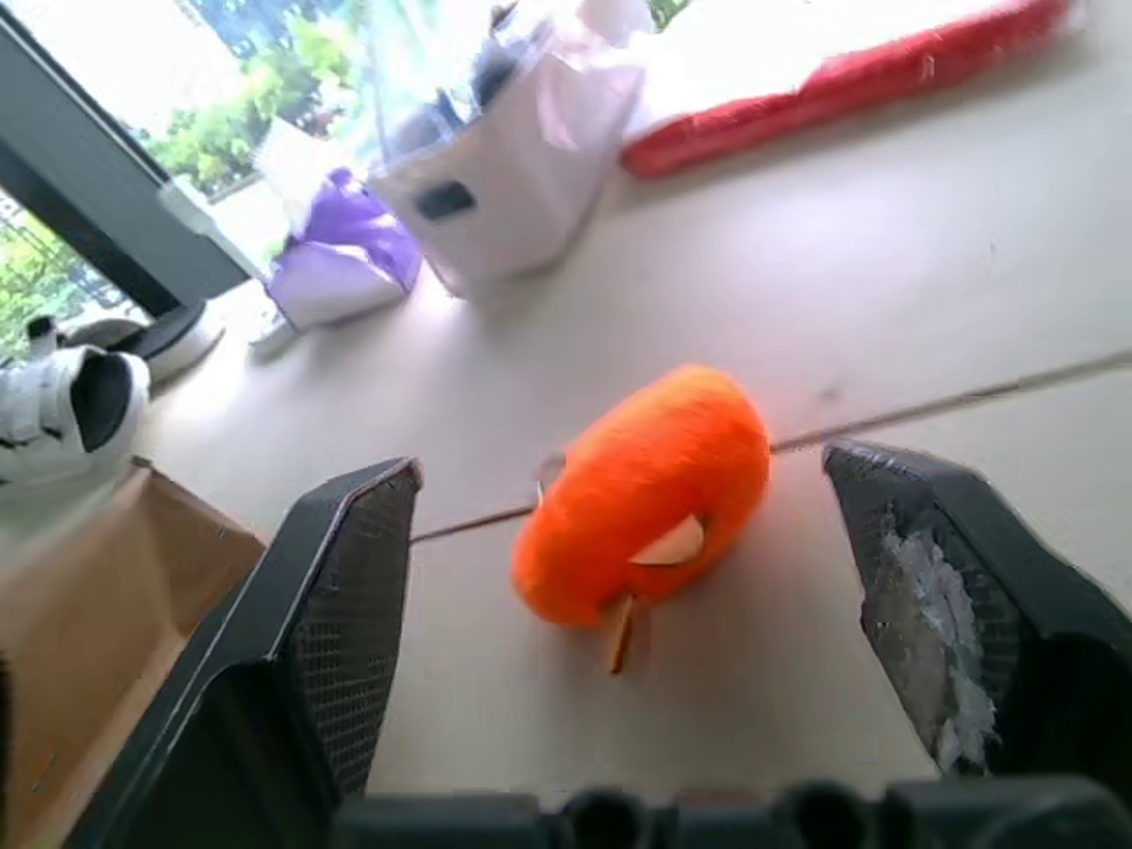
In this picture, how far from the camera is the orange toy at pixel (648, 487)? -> 18.1 cm.
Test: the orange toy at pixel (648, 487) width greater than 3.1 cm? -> yep
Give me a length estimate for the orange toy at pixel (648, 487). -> I'd say 8.5 cm.
